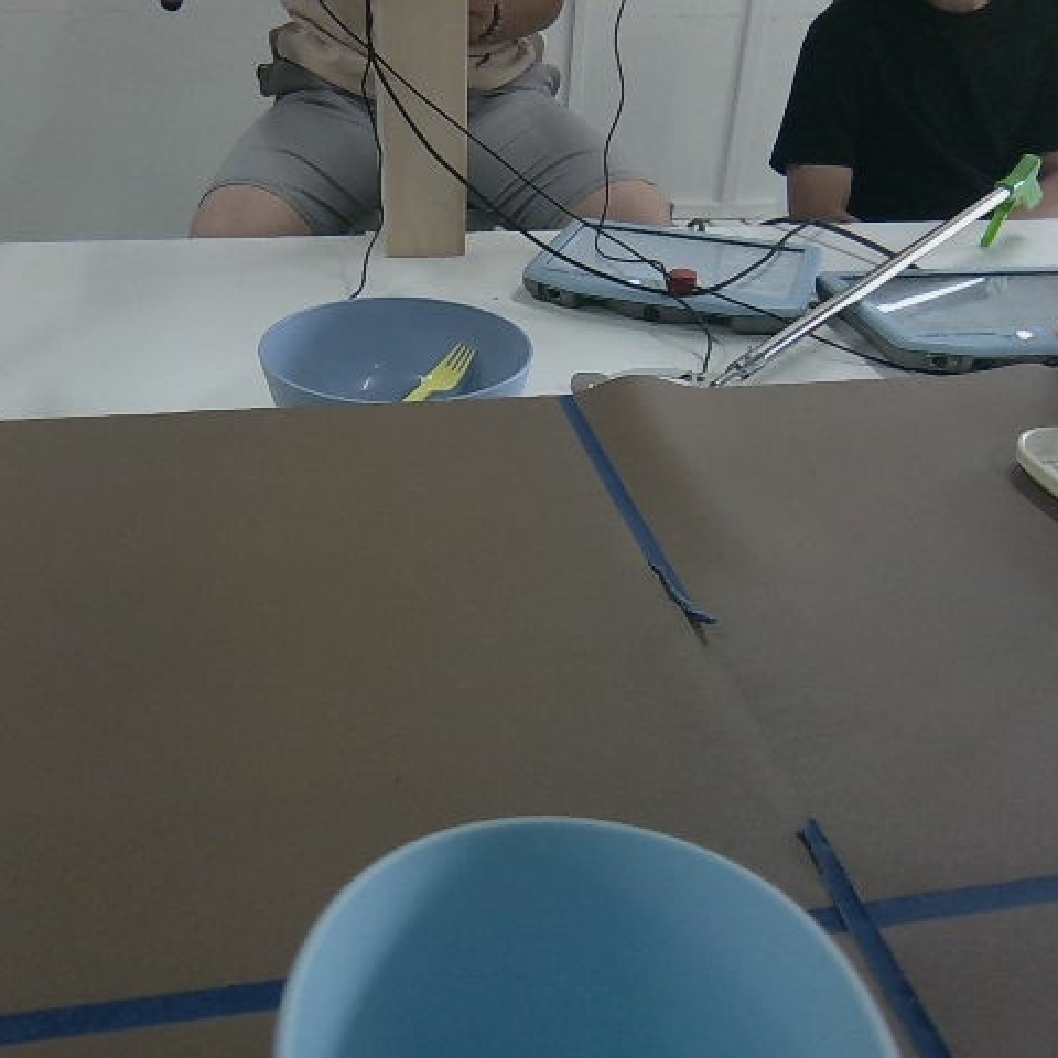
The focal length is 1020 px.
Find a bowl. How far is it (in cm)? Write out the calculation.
Location: (364, 351)
Endpoints: (261, 355), (529, 344)
Apparent size = sqrt((529 - 261)^2 + (355 - 344)^2) = 268 px
Physical size: about 19.5 cm
Depth = focal length * physical size / apparent size = 1020 * 19.5 / 268 = 74.2 cm
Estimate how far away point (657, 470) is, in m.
0.582
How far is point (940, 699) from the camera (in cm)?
42.9
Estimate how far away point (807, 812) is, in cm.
37.5
